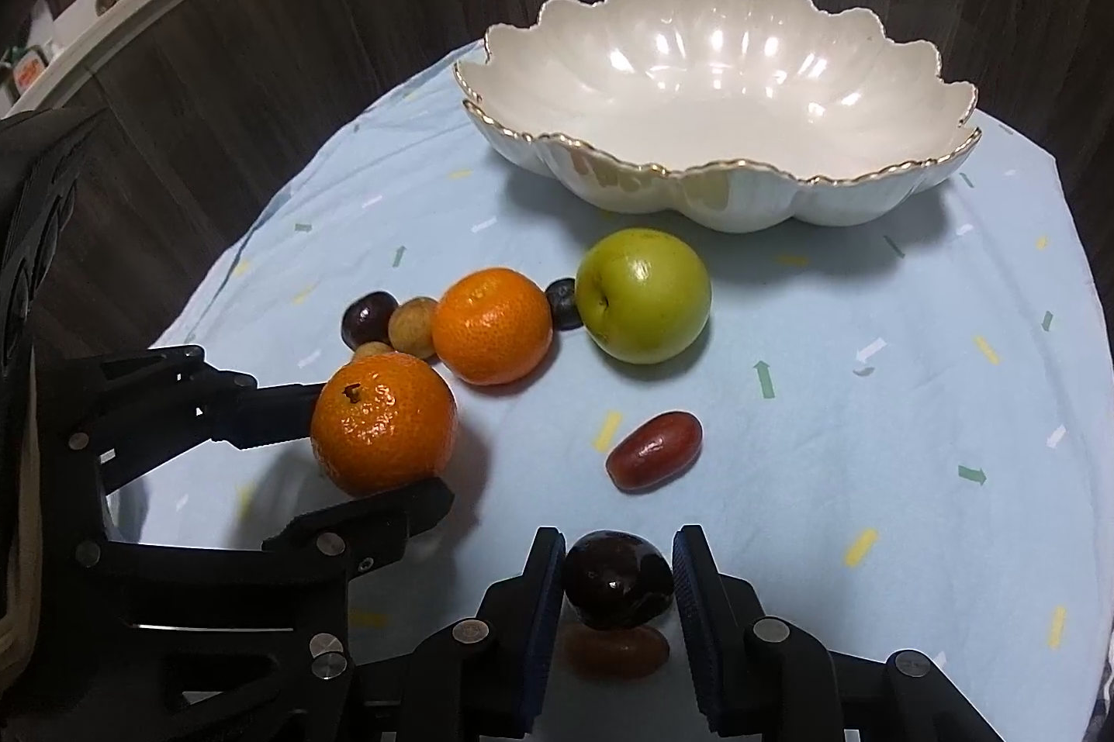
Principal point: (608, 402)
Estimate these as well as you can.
Camera-frame coordinates of the red date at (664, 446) (x right, y down, z forward), in centimeters? 1.4, 1.0, 14.9
Using a camera-centered coordinate system with x right, y down, z forward, where is the green apple, in centimeters? 0.8, -4.1, 14.9
quick one: x, y, z of the dark plum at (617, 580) from the camera in centimeters? axes x right, y down, z forward. 0.0, 4.1, 11.5
